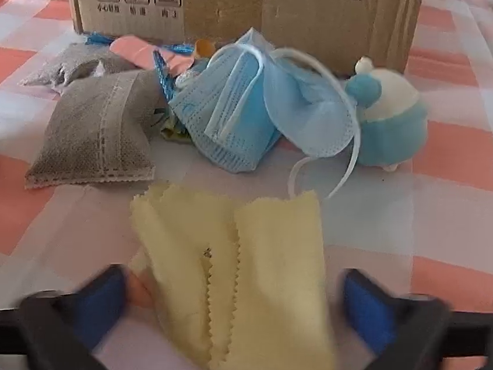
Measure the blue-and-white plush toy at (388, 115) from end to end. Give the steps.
Real span ≈ 4.9 cm
Edge pixels: (380, 67), (397, 165)
Span in pixels = √((397 - 380)² + (165 - 67)²) = 99 px
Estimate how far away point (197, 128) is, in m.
0.21
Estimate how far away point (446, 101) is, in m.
0.27
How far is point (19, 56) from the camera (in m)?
0.31
